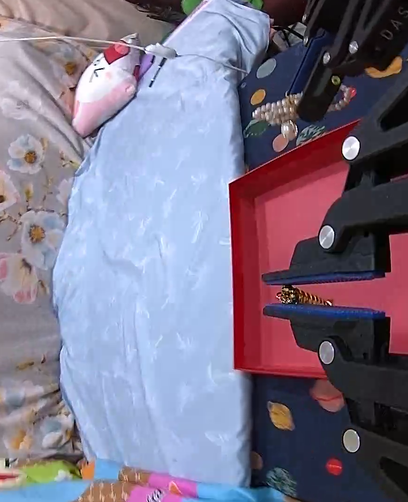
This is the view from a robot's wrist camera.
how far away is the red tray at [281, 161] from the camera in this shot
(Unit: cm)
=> The camera is 32.5 cm from the red tray at [281, 161].
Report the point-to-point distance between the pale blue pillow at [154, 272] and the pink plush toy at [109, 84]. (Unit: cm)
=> The distance is about 77.6 cm.
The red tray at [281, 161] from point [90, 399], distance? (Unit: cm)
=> Estimated: 74.0 cm.
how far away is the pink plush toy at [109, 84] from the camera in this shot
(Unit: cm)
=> Close to 87.7 cm.
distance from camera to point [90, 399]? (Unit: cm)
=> 67.5 cm or so.
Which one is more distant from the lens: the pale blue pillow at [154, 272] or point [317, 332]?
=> The pale blue pillow at [154, 272], by depth.
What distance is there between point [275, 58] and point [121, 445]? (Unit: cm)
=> Close to 83.2 cm.
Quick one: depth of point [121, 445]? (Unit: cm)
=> Looks like 50.6 cm.
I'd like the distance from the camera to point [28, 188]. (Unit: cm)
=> Depth: 91.8 cm.
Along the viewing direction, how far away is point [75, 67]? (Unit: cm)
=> Depth: 102.3 cm.
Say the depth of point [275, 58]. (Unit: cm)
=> Point [275, 58] sits about 42.7 cm away.
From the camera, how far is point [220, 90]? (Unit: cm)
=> 47.6 cm.
